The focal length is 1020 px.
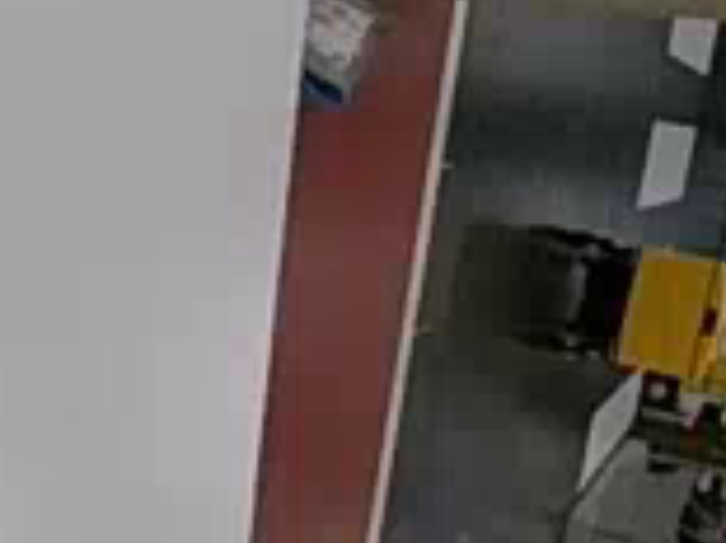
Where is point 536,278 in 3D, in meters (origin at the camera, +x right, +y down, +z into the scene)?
(0.732, 0.032, 4.501)

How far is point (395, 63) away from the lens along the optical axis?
2.635 metres

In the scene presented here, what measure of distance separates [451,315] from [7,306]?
319.1 centimetres

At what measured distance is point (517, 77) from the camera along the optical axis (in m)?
3.621

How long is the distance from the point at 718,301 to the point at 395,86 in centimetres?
252.2

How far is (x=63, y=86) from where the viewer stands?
325mm

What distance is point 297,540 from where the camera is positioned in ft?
8.748

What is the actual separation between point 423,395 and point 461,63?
3.527 feet

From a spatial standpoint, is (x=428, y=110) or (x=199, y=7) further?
(x=428, y=110)

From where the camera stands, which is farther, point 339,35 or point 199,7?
point 339,35

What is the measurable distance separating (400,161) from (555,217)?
1.908 m

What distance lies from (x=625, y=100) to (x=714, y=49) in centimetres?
298.4

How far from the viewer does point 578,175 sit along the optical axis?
4.837 meters

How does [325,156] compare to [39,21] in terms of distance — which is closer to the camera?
[39,21]

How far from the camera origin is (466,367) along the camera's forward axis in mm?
3778

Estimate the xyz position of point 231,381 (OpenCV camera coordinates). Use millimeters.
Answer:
(-61, 51, 463)

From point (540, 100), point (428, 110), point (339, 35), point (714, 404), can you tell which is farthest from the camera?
point (714, 404)

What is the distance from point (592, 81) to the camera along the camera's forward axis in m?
4.680

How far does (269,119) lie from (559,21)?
372.7 centimetres

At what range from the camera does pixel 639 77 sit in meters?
5.658

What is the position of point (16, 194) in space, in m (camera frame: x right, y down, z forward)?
(-0.111, -0.025, 0.316)

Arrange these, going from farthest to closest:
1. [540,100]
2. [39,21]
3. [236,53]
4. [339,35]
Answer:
[540,100] > [339,35] > [236,53] > [39,21]

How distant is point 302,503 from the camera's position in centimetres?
264.0
